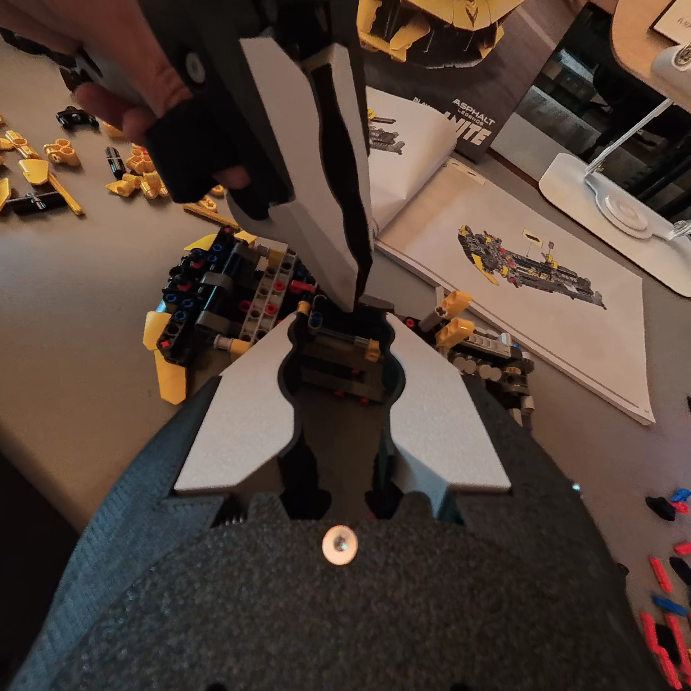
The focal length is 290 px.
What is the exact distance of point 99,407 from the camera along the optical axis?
0.448 feet

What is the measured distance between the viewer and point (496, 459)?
0.222 feet

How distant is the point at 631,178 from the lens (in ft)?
4.51

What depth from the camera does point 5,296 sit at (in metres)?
0.15

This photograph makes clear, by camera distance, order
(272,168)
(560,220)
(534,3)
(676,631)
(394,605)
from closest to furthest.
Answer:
(394,605) < (272,168) < (676,631) < (534,3) < (560,220)

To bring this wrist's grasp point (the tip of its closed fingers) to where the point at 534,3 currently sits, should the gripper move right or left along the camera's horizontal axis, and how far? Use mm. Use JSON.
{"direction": "right", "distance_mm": 161}

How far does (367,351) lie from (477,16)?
33.6 centimetres

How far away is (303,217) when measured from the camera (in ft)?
0.34

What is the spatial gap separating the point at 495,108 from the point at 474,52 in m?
0.05

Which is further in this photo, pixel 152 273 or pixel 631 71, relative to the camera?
pixel 631 71

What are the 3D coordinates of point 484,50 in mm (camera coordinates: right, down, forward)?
(132, -281, 276)

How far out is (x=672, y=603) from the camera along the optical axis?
163mm

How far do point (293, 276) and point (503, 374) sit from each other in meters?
0.14

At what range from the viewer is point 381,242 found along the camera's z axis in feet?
0.78

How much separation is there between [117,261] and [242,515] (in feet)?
0.58

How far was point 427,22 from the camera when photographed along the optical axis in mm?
280

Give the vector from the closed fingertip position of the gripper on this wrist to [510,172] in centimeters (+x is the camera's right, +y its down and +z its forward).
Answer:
(20.5, -19.9, 20.8)

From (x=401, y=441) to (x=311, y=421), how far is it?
9.6 centimetres

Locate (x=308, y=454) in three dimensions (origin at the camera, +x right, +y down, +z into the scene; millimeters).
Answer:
(-19, 57, 152)

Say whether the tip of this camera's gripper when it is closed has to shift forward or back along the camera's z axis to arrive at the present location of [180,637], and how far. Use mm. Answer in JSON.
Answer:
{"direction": "back", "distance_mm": 112}

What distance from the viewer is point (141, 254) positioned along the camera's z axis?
0.18 m

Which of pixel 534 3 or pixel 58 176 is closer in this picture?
pixel 58 176

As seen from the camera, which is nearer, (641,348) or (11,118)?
(11,118)

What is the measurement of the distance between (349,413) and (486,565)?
0.12m

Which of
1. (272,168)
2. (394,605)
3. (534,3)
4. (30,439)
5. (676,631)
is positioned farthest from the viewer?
(534,3)

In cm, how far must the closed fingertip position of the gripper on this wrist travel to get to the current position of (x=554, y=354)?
18.9

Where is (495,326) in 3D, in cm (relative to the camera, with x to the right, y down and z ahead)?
(12.0, -1.5, 23.2)
